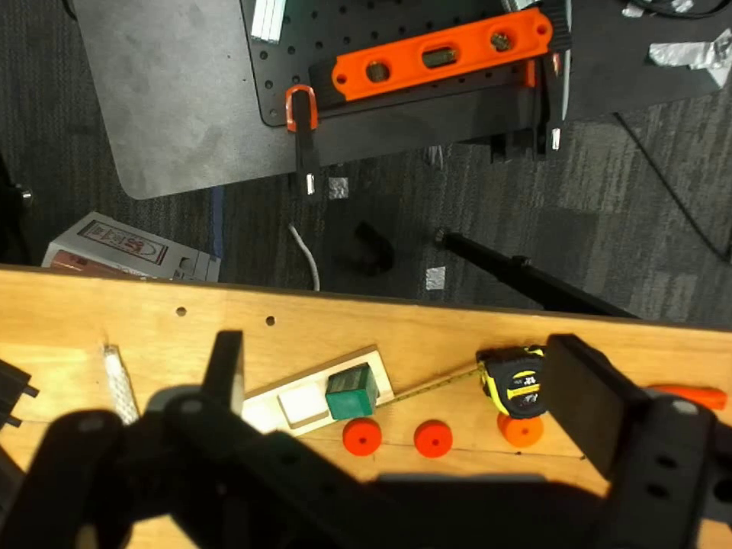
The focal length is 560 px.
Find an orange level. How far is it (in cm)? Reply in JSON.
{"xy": [506, 39], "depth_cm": 50.1}
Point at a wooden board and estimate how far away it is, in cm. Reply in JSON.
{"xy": [286, 406], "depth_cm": 52.9}
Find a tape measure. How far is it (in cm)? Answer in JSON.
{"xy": [510, 364], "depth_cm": 49.5}
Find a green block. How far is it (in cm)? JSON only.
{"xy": [351, 386], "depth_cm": 48.6}
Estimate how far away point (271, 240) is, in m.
1.447
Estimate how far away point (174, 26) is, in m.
0.514
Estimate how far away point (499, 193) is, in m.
1.476
